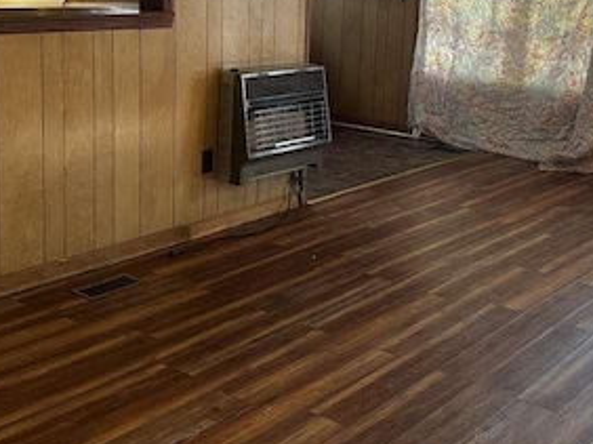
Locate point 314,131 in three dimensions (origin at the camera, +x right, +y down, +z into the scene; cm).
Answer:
(10, -49, 483)

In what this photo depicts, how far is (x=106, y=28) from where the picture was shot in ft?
12.7

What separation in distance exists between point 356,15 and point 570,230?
333cm

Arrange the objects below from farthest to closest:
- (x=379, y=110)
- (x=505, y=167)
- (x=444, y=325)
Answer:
(x=379, y=110)
(x=505, y=167)
(x=444, y=325)

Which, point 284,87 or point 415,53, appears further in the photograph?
point 415,53

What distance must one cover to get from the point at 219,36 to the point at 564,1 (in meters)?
2.99

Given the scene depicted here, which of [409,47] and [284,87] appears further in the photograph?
[409,47]

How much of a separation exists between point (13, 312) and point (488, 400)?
1852mm

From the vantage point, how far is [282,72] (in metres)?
4.60

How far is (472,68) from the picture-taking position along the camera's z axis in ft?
22.2

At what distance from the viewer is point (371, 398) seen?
300cm

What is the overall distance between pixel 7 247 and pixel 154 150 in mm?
841

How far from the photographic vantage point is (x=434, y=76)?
6.96 m

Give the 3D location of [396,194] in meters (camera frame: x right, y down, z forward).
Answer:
(0.62, -0.17, 5.55)

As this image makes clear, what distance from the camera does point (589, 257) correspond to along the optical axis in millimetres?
4443

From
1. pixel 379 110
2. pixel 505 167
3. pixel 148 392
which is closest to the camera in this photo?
pixel 148 392

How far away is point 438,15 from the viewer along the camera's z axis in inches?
271

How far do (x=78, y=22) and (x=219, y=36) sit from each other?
0.85m

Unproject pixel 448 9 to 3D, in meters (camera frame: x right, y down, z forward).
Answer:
(1.18, -1.65, 6.81)

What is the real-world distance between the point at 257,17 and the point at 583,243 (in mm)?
2072

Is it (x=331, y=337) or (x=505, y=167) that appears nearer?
(x=331, y=337)

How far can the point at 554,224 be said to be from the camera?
5.00 metres

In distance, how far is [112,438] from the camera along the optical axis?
2731 millimetres
